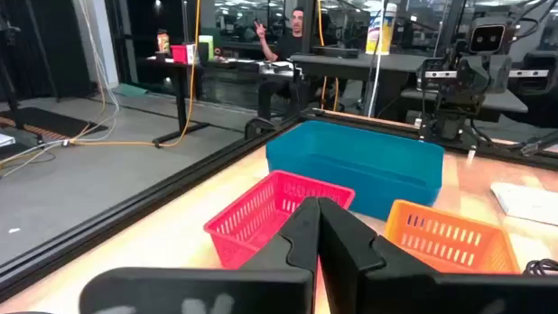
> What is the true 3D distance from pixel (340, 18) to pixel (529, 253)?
10.2 feet
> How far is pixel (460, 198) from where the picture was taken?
1.5 feet
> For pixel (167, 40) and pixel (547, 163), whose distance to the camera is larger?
pixel (167, 40)
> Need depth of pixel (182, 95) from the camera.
9.8 feet
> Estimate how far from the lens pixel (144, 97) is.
14.8 feet
